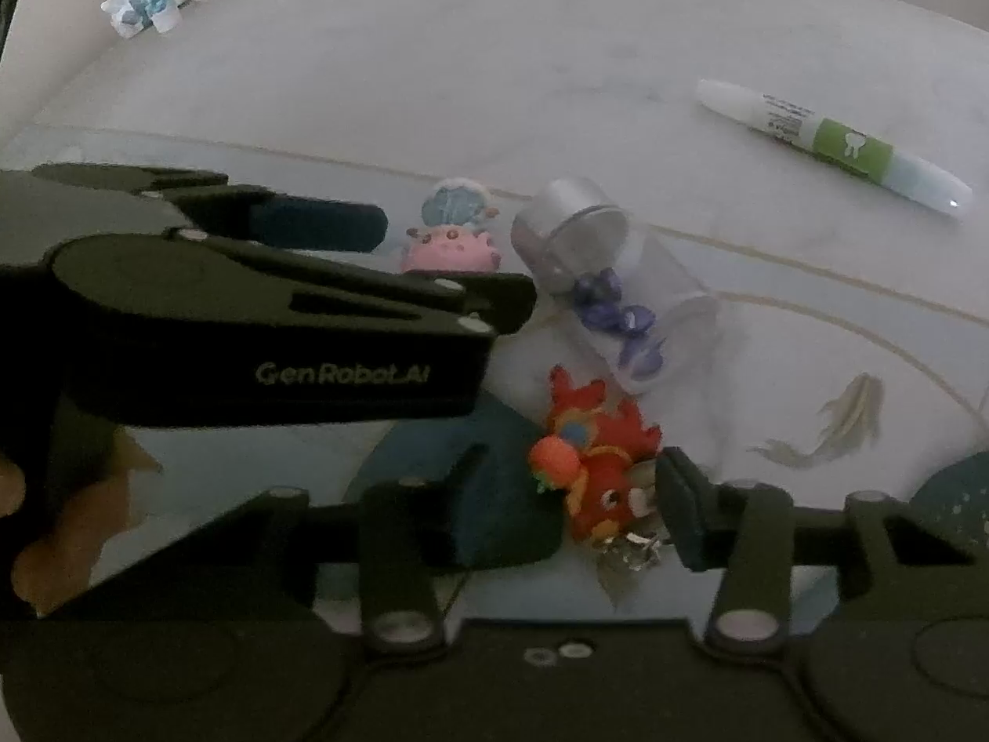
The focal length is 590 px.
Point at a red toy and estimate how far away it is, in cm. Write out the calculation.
Pixel: (591, 446)
Edges: (576, 539), (609, 412)
Span in pixels = sqrt((609 - 576)^2 + (539 - 412)^2) = 131 px
True span ≈ 3.6 cm
Depth = focal length * true span / span in pixels = 590 * 3.6 / 131 = 16.2 cm
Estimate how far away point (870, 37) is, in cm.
28.3
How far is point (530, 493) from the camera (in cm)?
15.9
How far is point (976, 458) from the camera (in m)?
0.151
